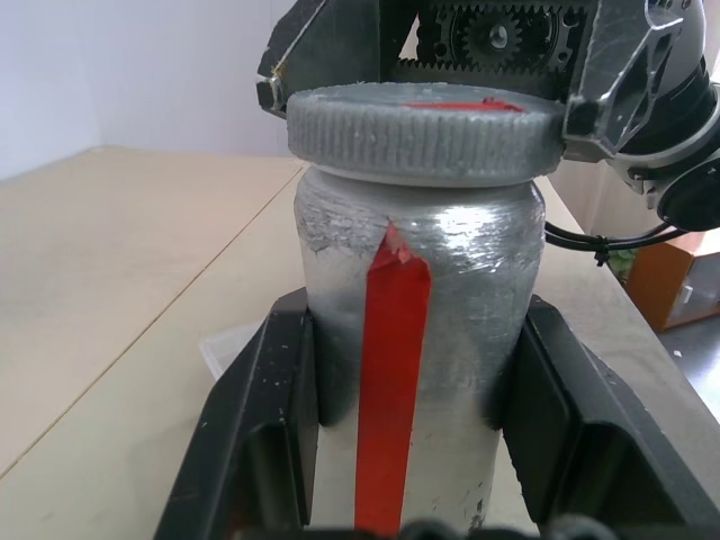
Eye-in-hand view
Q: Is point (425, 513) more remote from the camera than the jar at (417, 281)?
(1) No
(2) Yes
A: 2
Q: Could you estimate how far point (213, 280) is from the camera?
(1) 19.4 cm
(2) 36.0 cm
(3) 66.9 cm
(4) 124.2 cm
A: 2
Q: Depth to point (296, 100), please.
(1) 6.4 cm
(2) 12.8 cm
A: 1
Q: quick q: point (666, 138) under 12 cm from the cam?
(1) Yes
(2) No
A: 2
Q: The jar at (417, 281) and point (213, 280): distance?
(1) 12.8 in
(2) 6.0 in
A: 1
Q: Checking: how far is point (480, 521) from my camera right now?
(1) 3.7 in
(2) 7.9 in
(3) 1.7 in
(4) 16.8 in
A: 1
